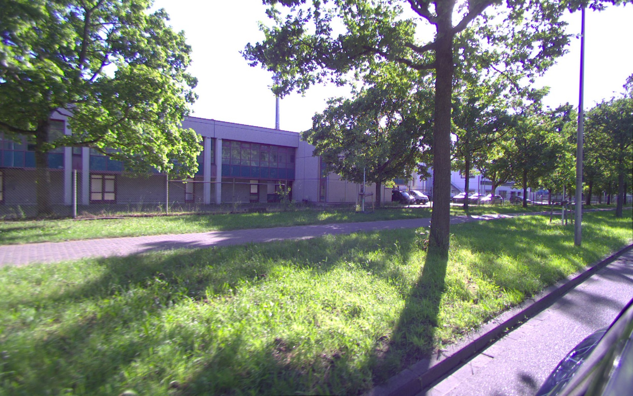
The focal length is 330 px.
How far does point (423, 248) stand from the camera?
7.54 metres

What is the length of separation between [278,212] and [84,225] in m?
8.15

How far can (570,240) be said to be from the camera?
9.49 metres

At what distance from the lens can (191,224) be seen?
10.3 m

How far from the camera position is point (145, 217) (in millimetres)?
12179

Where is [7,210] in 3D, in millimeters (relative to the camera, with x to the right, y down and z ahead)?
(-19181, 947, 20587)

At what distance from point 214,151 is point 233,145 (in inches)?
83.1

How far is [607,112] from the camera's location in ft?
71.2

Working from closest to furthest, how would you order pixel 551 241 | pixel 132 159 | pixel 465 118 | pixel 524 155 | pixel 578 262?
pixel 578 262
pixel 551 241
pixel 132 159
pixel 465 118
pixel 524 155

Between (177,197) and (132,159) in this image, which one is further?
(177,197)

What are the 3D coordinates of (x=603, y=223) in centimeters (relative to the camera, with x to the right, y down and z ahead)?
(1352, 132, 1521)

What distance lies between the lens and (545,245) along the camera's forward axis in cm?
838

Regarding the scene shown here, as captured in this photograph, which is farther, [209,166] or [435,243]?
[209,166]

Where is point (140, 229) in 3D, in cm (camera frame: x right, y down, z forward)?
(-464, 91, 886)

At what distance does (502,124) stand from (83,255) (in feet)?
76.0

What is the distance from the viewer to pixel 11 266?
491 cm

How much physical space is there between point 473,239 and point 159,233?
27.5ft

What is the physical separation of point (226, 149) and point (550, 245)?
3192cm

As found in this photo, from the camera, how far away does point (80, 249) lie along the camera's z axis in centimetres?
636

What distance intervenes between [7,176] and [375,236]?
97.5 ft

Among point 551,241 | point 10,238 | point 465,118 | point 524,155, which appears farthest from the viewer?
point 524,155

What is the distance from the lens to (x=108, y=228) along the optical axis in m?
9.01
